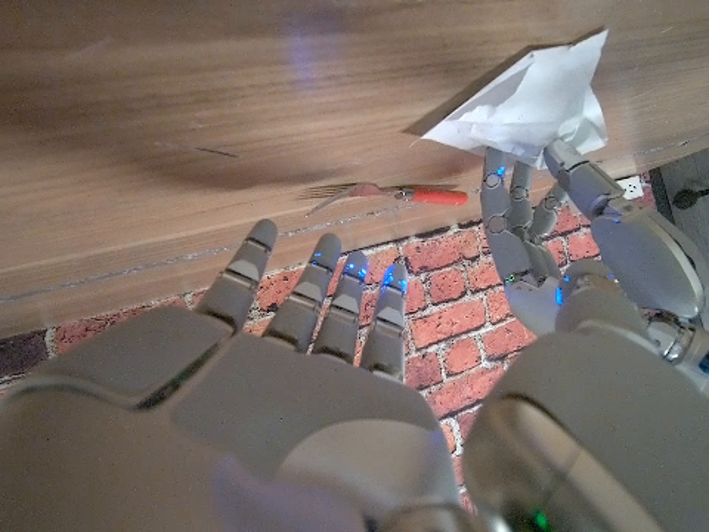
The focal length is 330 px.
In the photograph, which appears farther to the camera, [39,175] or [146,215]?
[146,215]

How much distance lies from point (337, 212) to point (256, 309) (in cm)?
33.1

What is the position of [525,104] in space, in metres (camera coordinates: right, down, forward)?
(0.092, -0.080, 0.178)

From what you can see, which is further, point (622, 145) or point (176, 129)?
point (622, 145)

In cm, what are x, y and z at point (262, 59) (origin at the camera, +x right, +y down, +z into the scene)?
(-2.8, -5.8, 10.4)

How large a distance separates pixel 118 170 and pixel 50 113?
1.66 inches

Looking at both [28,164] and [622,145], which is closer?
[28,164]

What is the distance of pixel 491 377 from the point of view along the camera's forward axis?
68.8cm

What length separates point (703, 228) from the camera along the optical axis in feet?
5.334

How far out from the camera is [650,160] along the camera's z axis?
0.600 metres

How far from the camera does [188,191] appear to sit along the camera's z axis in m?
0.182

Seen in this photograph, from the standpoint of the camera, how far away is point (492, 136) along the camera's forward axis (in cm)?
20.6

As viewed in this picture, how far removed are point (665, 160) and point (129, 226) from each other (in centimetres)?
91.8

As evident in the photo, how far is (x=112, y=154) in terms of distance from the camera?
130 millimetres

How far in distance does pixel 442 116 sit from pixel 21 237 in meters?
0.234

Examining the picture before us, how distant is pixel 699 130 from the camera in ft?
1.460

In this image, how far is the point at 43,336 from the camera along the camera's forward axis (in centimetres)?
50.7

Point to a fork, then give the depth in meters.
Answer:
(367,189), 0.263 meters
